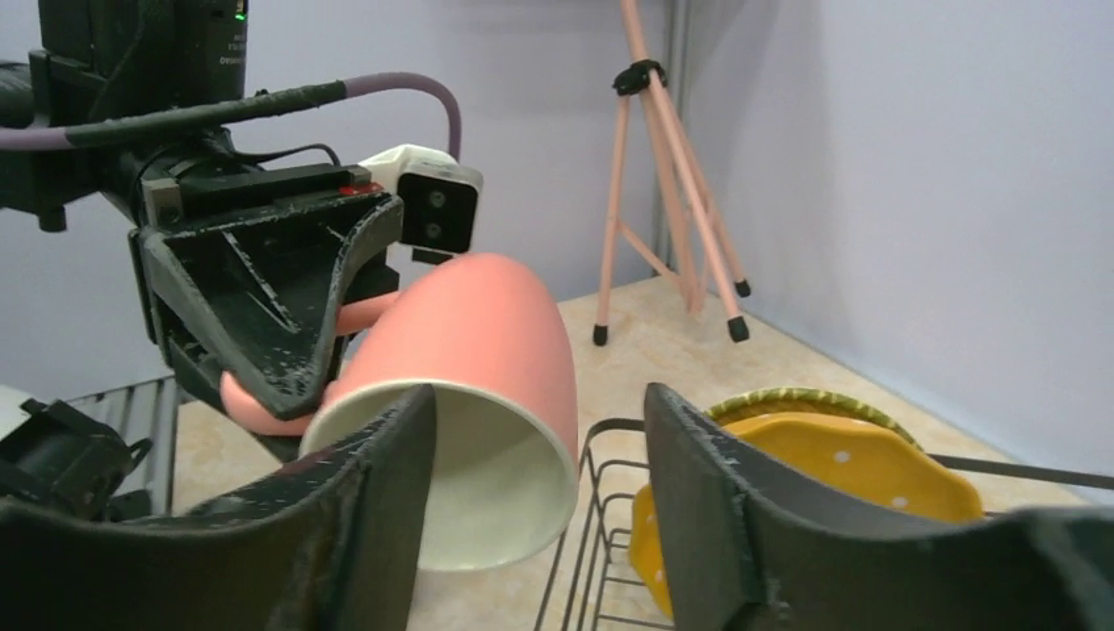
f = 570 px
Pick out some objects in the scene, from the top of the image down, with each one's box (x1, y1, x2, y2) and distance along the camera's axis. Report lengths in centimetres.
pink tripod: [592, 0, 750, 346], 60.4 cm
yellow plate: [628, 388, 983, 618], 29.4 cm
metal dish rack: [535, 418, 1114, 631], 42.8 cm

